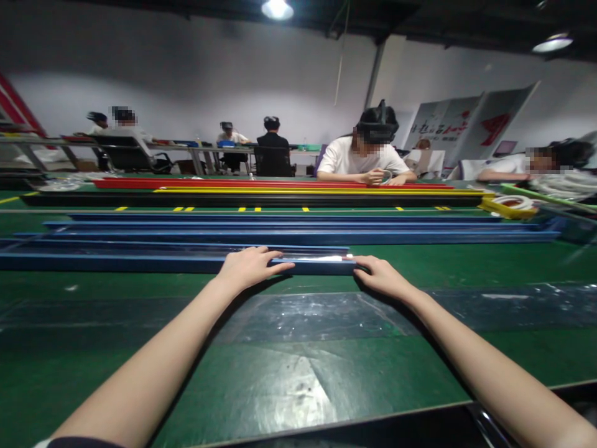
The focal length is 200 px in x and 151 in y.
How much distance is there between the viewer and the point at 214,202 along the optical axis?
756 mm

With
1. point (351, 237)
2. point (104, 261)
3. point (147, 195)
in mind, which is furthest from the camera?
point (147, 195)

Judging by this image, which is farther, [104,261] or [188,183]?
[188,183]

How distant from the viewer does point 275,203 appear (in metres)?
0.764

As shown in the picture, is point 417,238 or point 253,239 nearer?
point 253,239

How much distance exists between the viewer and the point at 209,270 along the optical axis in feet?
1.228

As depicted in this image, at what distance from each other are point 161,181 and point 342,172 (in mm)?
960

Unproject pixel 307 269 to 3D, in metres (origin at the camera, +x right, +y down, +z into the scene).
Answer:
(0.018, 0.116, 0.378)

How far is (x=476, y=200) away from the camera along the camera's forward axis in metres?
0.870

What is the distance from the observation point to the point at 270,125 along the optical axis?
2.911 meters

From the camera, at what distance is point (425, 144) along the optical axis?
3.158 m

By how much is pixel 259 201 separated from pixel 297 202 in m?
0.148

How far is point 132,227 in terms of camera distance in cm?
46.7

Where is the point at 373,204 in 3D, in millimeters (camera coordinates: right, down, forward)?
(308, -107, 794)

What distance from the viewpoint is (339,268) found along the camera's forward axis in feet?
1.229

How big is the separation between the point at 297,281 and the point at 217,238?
21.5 cm

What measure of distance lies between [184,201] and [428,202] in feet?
3.211

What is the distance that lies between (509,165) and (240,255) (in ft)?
7.304

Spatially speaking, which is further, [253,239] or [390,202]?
[390,202]

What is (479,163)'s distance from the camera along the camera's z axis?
199.8 centimetres

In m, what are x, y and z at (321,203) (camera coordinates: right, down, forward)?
(0.092, -0.104, 0.766)

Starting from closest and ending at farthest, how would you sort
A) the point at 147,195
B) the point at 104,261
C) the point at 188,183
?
the point at 104,261
the point at 147,195
the point at 188,183

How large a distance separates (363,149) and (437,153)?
3.218 m
